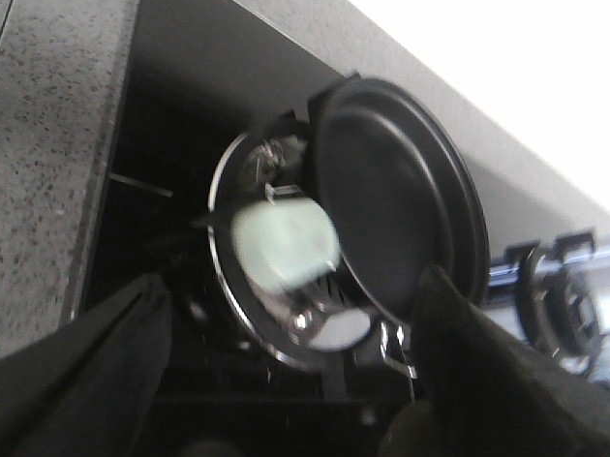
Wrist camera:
How far off is the spot at pixel 564,111 from whoever took this picture? Answer in cm. Just the number. 66.6
Compare the depth of the spot at pixel 295,231 and the spot at pixel 275,445; which is closer to the camera? spot at pixel 295,231
How far back from the lens is the spot at pixel 320,342? Answer in cm. Just the number. 31.3
Check whether the spot at pixel 471,437 lies at a greater depth than the spot at pixel 200,425. nope
How much distance separates the camera from the spot at pixel 33,129? Answer in cm. Just the number. 23.8
